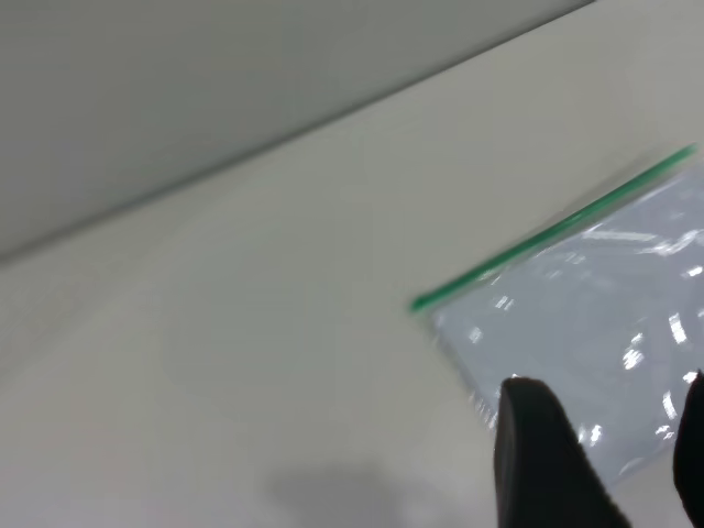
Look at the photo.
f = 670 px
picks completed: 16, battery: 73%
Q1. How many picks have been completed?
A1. 16 picks have been completed.

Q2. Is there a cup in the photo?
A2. No, there is no cup in the photo.

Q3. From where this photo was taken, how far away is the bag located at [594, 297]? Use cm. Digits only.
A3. 65.7

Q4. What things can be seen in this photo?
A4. Clear plastic bag, black gripper fingers, pale surface

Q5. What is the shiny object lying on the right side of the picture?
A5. It is a clear plastic bag with a green strip along its top edge.

